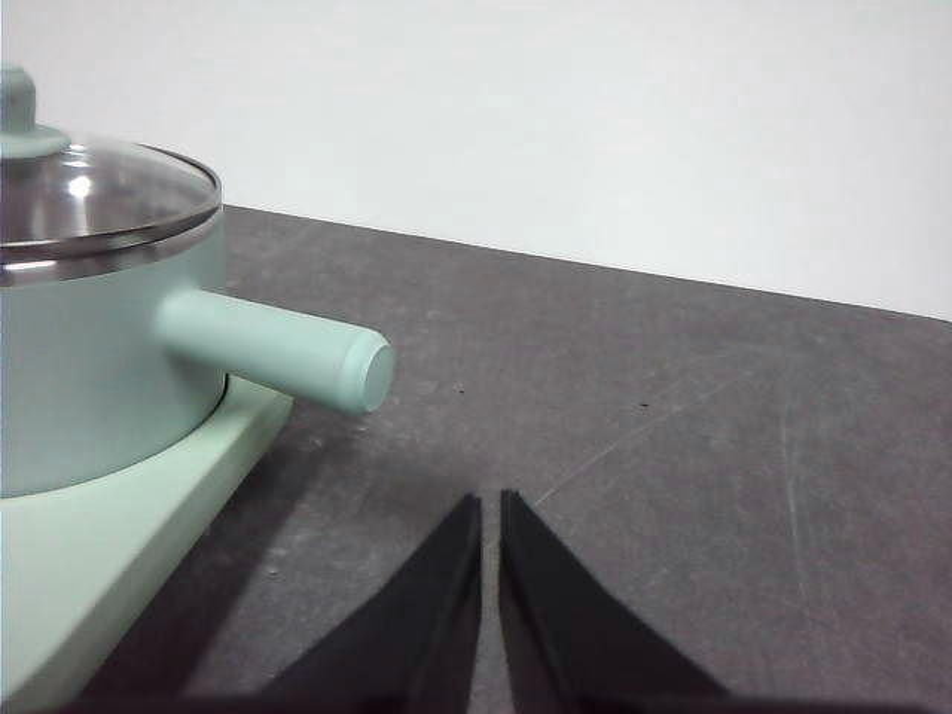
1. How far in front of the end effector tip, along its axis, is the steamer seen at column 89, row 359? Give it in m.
0.110 meters
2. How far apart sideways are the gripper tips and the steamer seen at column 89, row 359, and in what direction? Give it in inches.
Left 5.4 inches
